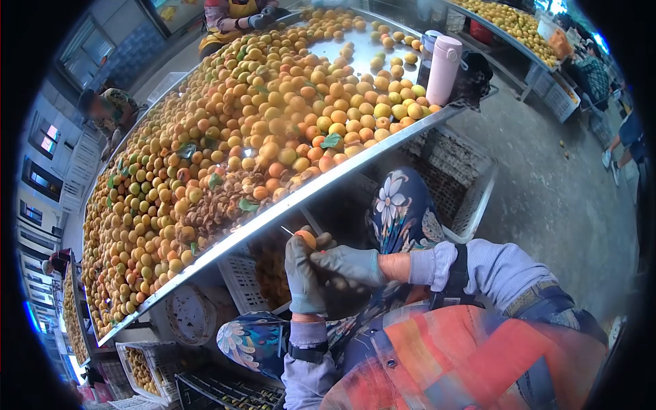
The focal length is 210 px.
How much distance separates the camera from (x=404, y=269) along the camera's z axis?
0.295 m

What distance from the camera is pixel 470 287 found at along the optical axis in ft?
0.822

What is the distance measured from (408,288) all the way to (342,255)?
151 mm

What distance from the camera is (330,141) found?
1.468 ft

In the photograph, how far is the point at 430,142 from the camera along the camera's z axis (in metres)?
0.744

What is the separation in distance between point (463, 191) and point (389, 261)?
2.368 ft

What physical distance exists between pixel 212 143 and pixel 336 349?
637 mm

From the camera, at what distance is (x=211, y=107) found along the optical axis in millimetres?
509

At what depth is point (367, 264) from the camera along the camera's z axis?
0.993ft

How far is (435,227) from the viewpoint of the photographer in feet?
1.294

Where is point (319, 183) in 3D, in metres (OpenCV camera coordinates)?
(-0.030, -0.056, 0.416)

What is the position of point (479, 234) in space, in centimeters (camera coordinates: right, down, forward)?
(65.4, 10.5, 77.7)

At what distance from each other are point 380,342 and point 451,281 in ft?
0.444

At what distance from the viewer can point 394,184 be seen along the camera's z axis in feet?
1.335

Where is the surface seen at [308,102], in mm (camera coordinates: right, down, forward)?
(-68, -293, 508)

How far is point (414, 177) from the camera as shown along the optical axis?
1.293 feet
